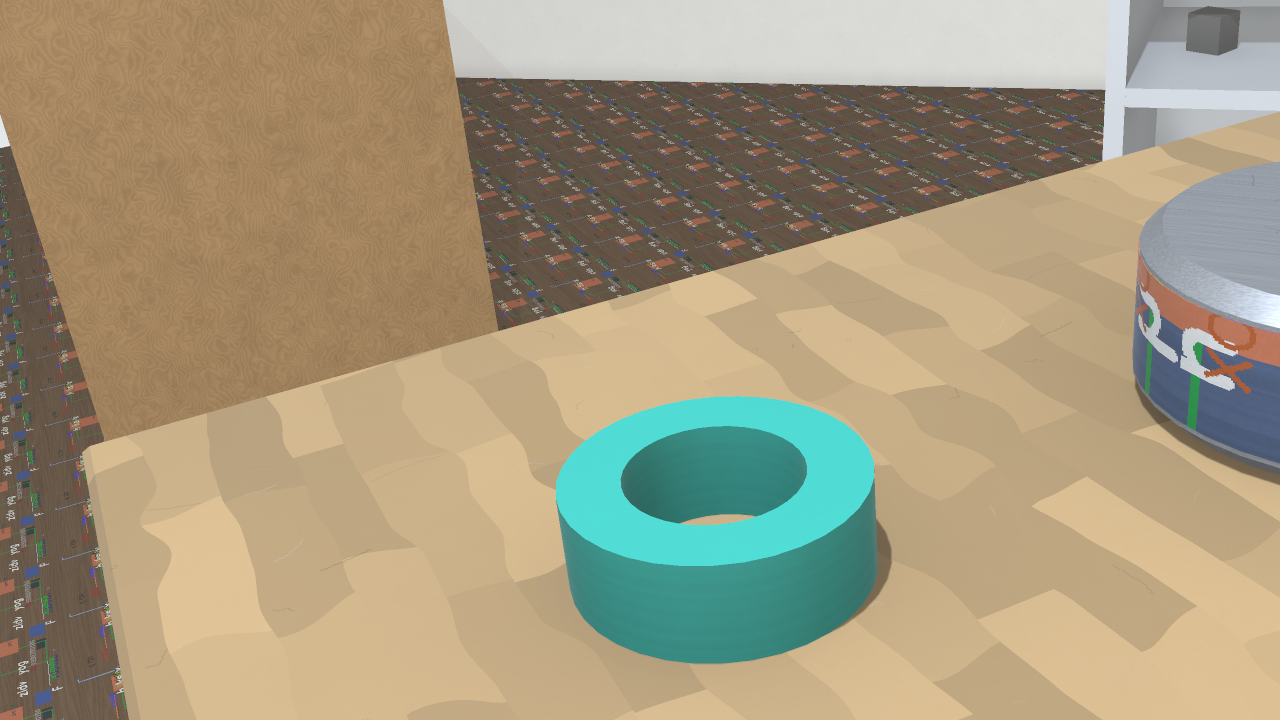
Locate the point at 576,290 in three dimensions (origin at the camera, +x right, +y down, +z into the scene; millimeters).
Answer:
(-123, -134, 2703)

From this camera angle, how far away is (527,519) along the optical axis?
0.268 meters

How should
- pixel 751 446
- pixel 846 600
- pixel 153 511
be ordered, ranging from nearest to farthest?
1. pixel 846 600
2. pixel 751 446
3. pixel 153 511

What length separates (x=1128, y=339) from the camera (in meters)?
0.307

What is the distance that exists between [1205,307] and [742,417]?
85 millimetres

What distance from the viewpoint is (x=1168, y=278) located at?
25.9cm

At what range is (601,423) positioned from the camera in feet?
0.979

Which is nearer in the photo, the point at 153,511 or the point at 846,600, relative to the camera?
the point at 846,600

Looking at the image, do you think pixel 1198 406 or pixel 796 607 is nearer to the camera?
pixel 796 607

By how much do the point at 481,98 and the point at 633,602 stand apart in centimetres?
388.7

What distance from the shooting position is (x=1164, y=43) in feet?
4.433

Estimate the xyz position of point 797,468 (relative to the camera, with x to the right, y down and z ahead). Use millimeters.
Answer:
(28, 19, 246)

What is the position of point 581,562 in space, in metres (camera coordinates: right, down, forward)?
(-0.010, 0.033, 0.230)

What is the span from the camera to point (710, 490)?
0.260m

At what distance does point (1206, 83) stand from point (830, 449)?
44.10 inches

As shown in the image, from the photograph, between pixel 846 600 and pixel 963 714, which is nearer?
pixel 963 714

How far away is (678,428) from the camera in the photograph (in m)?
0.254

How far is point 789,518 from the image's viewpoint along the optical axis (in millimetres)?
225

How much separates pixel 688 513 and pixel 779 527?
1.60 inches

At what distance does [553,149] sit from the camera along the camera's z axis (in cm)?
350.8

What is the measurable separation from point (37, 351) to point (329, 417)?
2644 mm

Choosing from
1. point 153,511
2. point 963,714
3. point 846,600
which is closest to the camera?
point 963,714

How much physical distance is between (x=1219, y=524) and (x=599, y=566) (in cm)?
10.9
